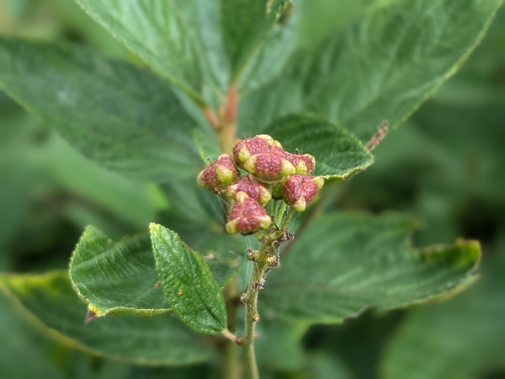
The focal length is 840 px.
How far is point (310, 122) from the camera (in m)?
0.093
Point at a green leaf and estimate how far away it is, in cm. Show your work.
Position in the image: (363, 269)
Edges: (266, 281), (479, 255)
Apparent span = sqrt((479 - 266)**2 + (281 - 255)**2) = 215 px
Physical span ~ 2.8 cm
Depth = focal length * physical span / apparent span = 840 * 2.8 / 215 = 10.9 cm
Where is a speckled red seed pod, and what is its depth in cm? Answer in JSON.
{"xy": [269, 164], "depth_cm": 7.6}
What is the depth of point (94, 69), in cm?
10.9
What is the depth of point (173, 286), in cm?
7.7
